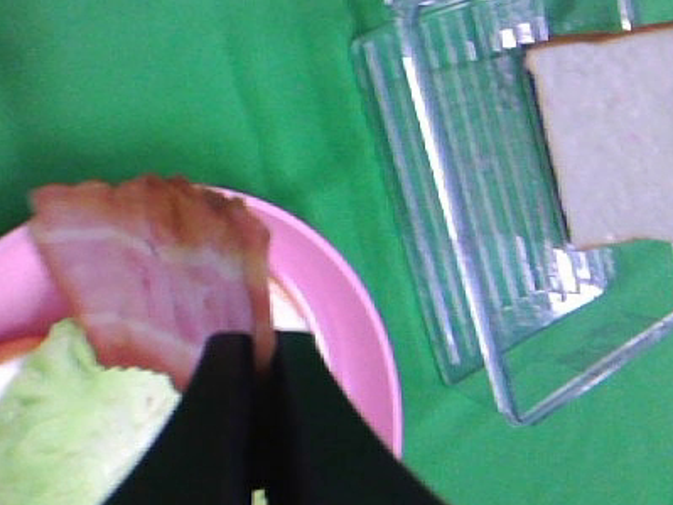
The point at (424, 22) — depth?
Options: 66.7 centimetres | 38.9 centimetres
38.9 centimetres

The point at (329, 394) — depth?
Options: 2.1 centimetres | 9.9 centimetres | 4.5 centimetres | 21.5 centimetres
9.9 centimetres

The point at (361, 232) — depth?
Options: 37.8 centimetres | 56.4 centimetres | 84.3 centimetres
37.8 centimetres

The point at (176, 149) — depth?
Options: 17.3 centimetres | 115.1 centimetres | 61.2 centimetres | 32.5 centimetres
32.5 centimetres

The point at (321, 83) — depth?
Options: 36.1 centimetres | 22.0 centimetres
36.1 centimetres

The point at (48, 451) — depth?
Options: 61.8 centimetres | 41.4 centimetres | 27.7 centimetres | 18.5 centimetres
27.7 centimetres

